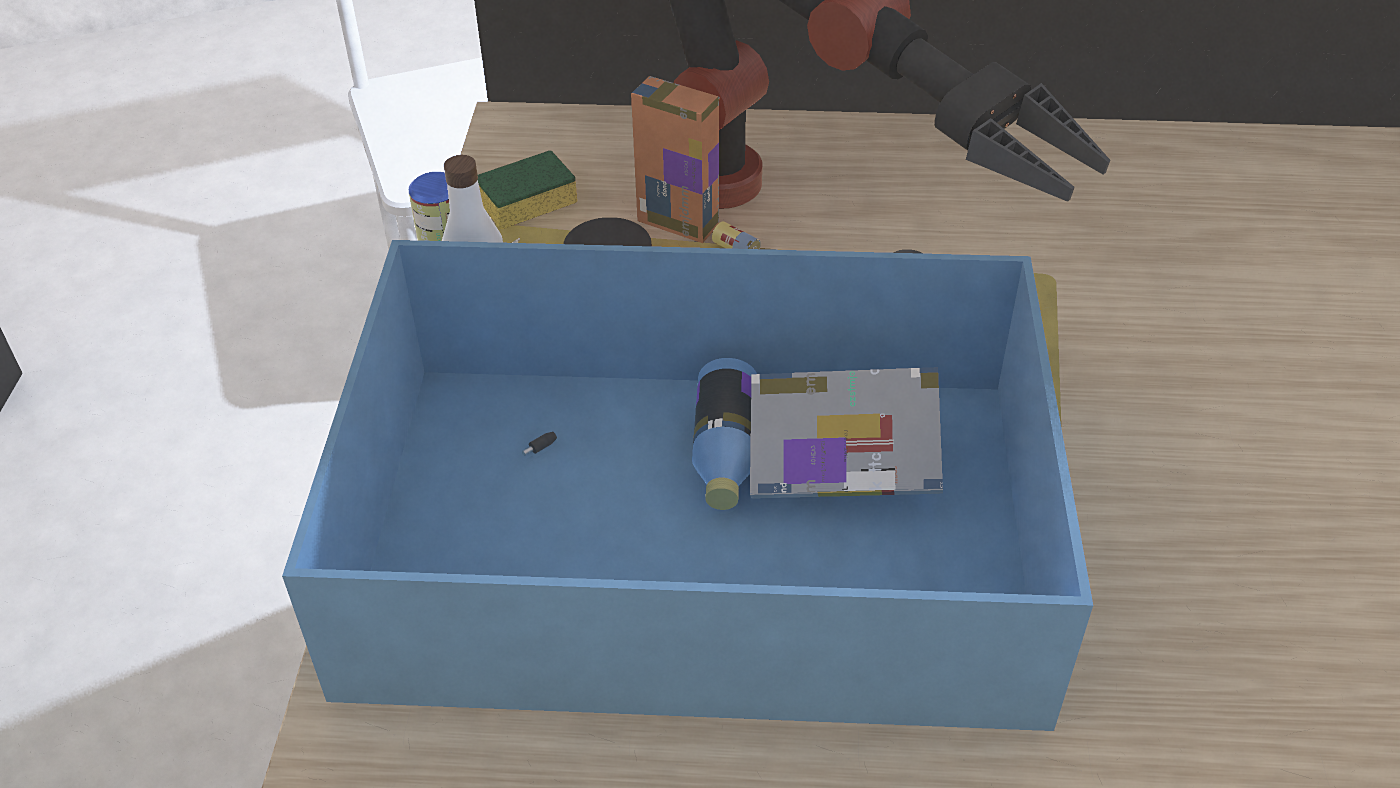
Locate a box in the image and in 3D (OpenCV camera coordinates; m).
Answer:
[676,158], at (-0.026, -0.256, 1.533)

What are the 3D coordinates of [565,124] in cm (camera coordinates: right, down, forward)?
(-16.9, -33.8, 176.9)

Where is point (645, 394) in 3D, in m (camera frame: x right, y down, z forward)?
(-0.055, 0.001, 1.423)

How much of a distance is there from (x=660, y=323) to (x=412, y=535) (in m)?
0.31

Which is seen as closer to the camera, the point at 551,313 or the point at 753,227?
the point at 551,313

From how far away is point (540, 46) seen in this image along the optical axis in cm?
186.0

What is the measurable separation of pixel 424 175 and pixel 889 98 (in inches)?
27.59

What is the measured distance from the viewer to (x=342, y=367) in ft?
9.15

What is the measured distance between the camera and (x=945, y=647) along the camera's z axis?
3.524 feet

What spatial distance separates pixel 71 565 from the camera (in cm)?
244.2

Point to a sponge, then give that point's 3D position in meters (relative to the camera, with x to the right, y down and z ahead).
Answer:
(527,189), at (-0.197, -0.234, 1.611)

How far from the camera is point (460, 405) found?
141.4 centimetres

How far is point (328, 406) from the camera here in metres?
2.71

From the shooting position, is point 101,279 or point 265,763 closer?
point 265,763

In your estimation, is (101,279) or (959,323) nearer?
(959,323)

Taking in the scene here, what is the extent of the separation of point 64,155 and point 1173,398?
9.134 feet

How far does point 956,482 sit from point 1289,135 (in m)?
0.75

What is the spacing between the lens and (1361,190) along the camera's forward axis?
1.66m

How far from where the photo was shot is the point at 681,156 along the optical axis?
1527 millimetres
